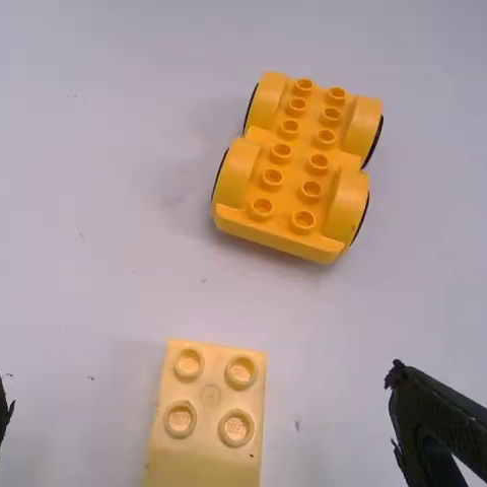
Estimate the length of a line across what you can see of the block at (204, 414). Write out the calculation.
Actual size ≈ 3.1 cm
Opposite edges: (156, 412), (264, 418)
Size in the image = √((264 − 156)² + (418 − 412)²) = 108 px
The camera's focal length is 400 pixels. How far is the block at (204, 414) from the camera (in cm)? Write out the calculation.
Depth = focal length × actual size / size in the image = 400 × 3.1 / 108 = 11.5 cm
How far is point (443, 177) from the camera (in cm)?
19.9
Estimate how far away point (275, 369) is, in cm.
14.4
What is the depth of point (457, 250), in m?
0.18
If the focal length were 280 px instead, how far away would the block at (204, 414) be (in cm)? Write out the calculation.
Depth = focal length × actual size / size in the image = 280 × 3.1 / 108 = 8.0 cm
